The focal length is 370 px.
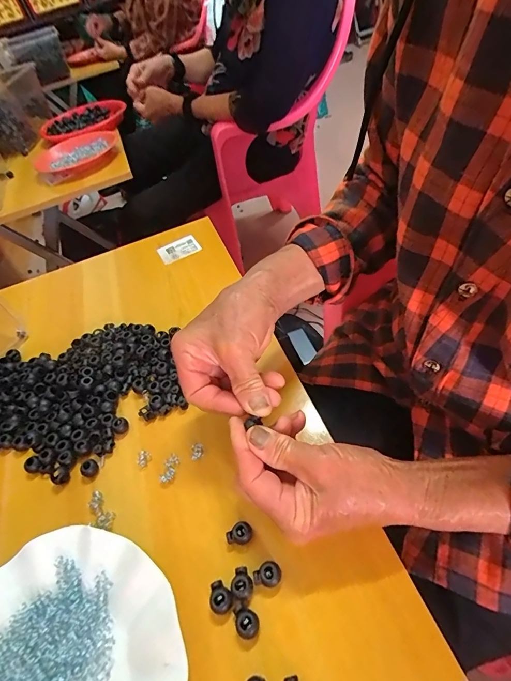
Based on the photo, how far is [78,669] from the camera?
242 millimetres

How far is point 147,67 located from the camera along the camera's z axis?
0.895 meters

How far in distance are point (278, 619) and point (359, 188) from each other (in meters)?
0.378

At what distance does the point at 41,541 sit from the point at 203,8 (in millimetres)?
2007

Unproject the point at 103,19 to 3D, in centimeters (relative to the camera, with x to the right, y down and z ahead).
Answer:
(-64.6, -136.7, 156.7)

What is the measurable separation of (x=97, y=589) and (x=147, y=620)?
4.7cm

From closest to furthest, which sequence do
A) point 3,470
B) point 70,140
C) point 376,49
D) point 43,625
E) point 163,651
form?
point 163,651 → point 43,625 → point 376,49 → point 3,470 → point 70,140

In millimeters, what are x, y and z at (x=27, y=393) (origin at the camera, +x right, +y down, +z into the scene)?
(-252, 58, 406)

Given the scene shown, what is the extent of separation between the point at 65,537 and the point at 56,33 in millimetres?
2100

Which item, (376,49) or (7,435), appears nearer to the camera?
(376,49)

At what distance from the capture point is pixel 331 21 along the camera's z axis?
0.770 metres

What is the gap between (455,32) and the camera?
0.704ft

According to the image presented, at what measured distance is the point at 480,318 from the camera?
275 millimetres

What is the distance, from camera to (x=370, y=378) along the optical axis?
0.422m

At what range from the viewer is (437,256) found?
0.890 feet

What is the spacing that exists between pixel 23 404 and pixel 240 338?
274mm

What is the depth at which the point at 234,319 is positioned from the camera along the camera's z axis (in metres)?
0.282

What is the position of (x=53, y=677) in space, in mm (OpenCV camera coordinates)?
(-131, 219, 239)

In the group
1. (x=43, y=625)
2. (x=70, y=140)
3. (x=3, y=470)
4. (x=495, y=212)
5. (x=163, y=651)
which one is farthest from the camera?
(x=70, y=140)

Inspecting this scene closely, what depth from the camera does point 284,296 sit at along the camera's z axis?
12.74 inches

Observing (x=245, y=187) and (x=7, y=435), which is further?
(x=245, y=187)

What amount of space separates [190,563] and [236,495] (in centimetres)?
5.9

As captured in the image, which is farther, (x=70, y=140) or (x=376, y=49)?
(x=70, y=140)
